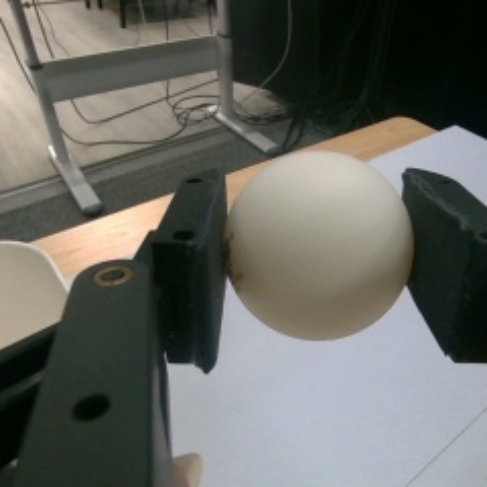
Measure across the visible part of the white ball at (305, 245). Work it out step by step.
Physical size ≈ 4.4 cm
Edge pixels: (228, 245), (412, 245)
Apparent size = 412 − 228 = 184 px
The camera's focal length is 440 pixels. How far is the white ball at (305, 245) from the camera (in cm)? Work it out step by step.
Distance = focal length × physical size ÷ apparent size = 440 × 4.4 ÷ 184 = 10.5 cm
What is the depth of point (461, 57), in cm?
140.2
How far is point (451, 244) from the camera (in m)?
0.09
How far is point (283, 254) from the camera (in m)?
0.10
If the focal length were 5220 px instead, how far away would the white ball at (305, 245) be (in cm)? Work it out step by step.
Distance = focal length × physical size ÷ apparent size = 5220 × 4.4 ÷ 184 = 124.8 cm
